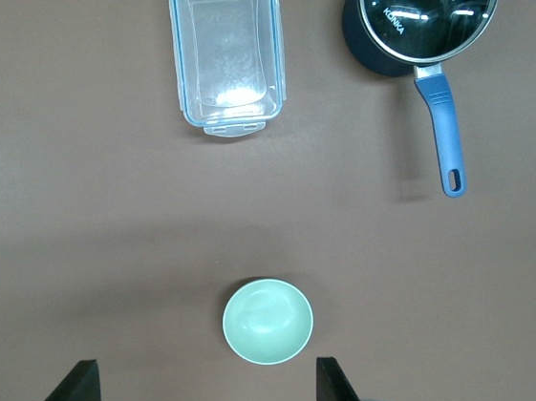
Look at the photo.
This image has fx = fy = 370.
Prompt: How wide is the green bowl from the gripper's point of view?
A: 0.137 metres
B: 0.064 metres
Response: A

